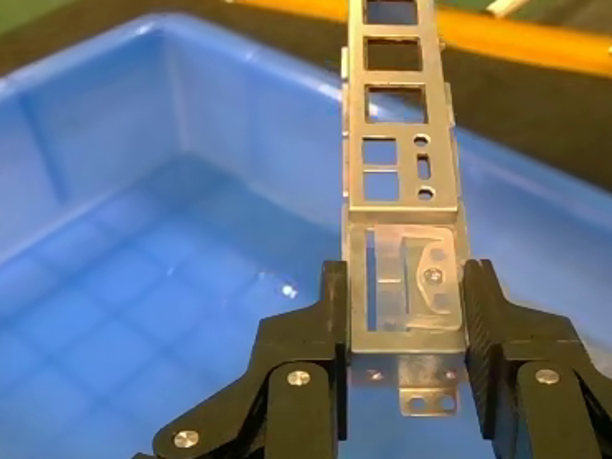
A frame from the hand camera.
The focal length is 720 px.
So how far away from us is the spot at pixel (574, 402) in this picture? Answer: 10.7 cm
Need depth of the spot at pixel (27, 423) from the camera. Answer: 26.5 cm
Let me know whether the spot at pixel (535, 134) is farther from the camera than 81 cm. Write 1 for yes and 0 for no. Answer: 0
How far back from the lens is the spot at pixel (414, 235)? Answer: 17.4 cm
